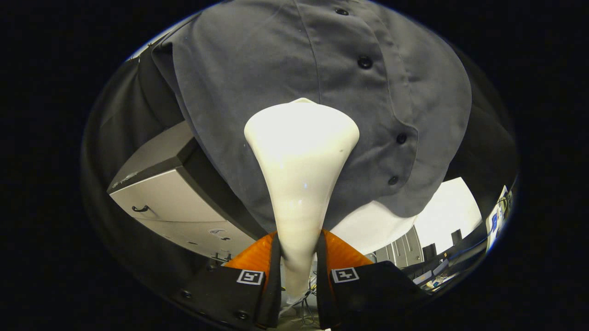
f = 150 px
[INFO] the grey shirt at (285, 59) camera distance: 9.7 cm
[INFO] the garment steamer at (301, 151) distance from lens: 11.6 cm
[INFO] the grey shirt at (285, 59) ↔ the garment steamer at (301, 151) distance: 9.9 cm
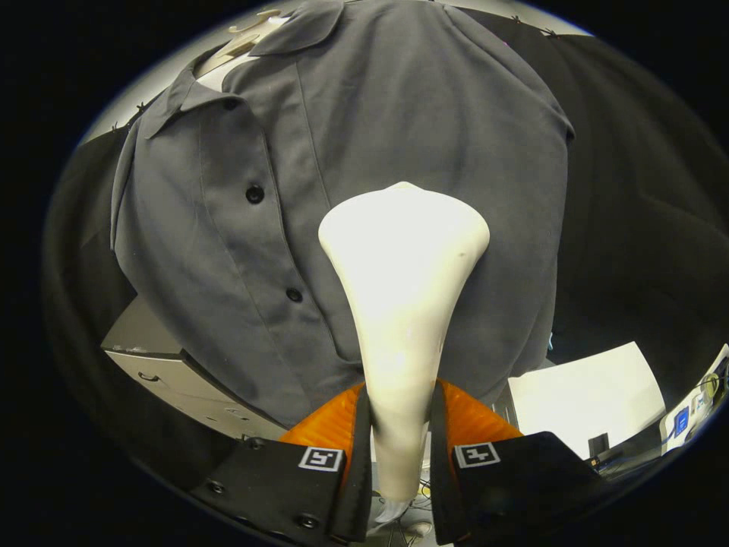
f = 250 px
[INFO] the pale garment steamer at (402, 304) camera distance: 11.7 cm
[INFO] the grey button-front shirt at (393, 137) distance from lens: 13.7 cm
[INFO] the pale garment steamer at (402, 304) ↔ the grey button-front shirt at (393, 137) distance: 12.0 cm
